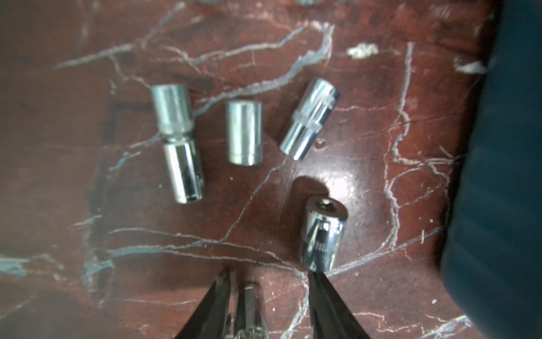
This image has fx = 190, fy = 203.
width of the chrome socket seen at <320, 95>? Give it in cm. 1.0 cm
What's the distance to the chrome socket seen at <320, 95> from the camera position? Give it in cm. 6.2 cm
